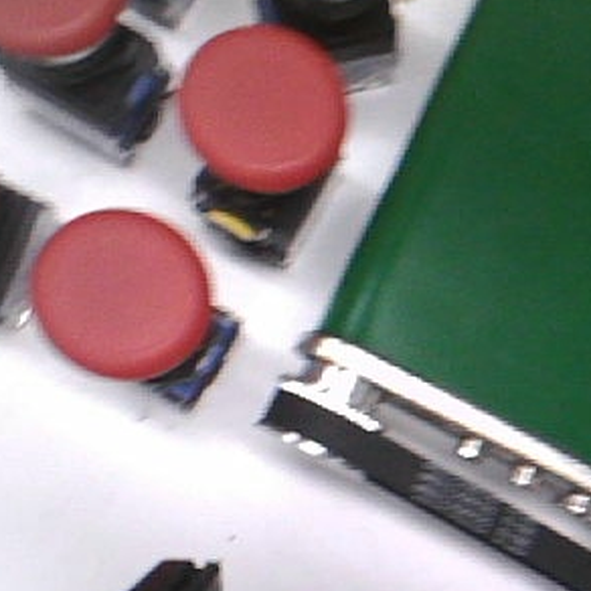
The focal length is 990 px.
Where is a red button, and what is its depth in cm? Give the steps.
Pixel: (264, 110)
Opposite edges: (263, 25), (263, 191)
Apparent span = 191 − 25 = 166 px
True span ≈ 3.8 cm
Distance from the camera = focal length × true span / apparent span = 990 × 3.8 / 166 = 22.7 cm
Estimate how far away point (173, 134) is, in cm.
29.1
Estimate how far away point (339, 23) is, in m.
0.26
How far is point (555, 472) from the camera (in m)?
0.22
